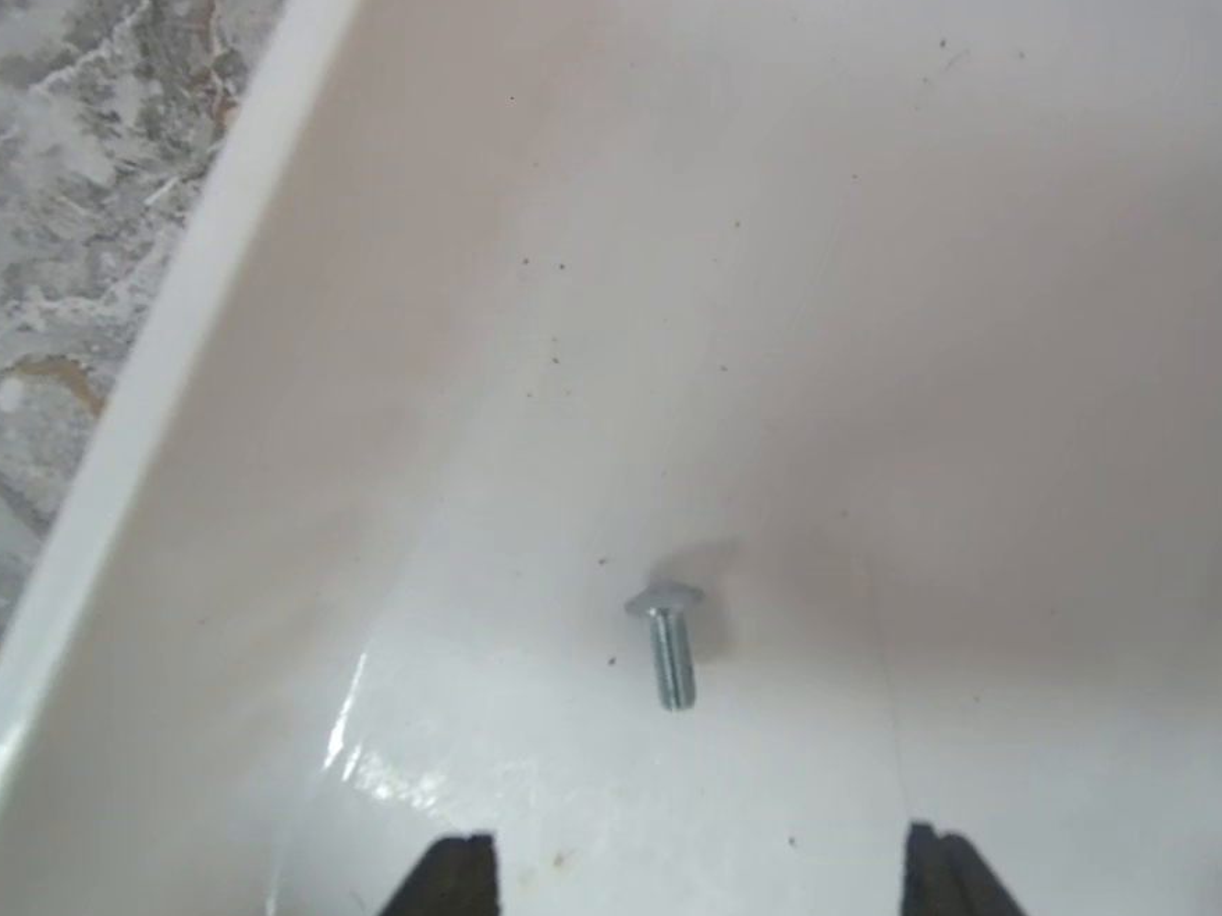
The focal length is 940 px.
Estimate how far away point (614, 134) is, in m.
0.143
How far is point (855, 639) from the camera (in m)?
0.149
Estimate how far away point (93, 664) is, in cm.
8.9
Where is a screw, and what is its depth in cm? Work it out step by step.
Pixel: (664, 603)
Opposite edges: (657, 687), (665, 580)
Span in pixels = √((665 − 657)² + (687 − 580)²) = 107 px
True span ≈ 1.6 cm
Depth = focal length × true span ÷ span in pixels = 940 × 1.6 ÷ 107 = 14.1 cm
